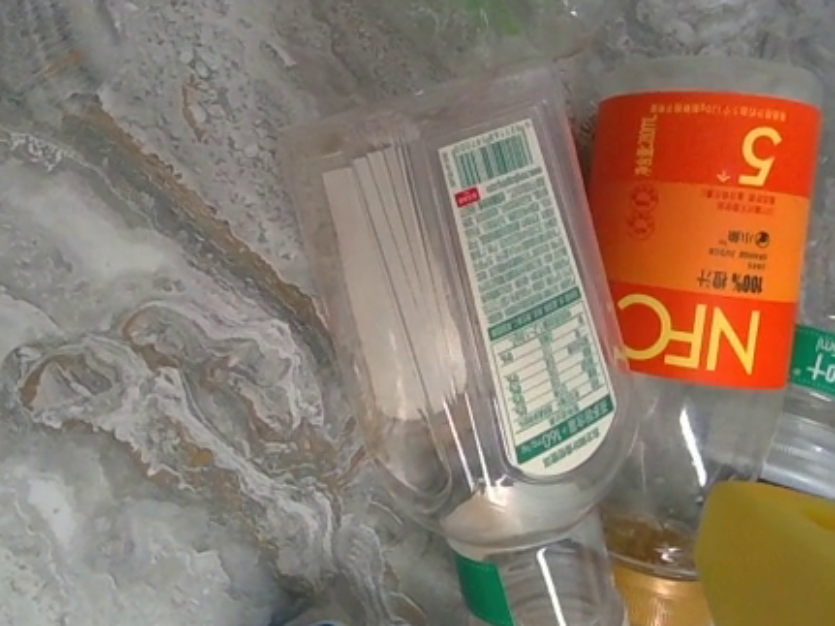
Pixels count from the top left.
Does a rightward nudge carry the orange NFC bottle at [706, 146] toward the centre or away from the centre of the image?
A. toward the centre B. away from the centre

B.

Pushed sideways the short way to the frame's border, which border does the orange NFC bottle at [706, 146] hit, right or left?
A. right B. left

A.

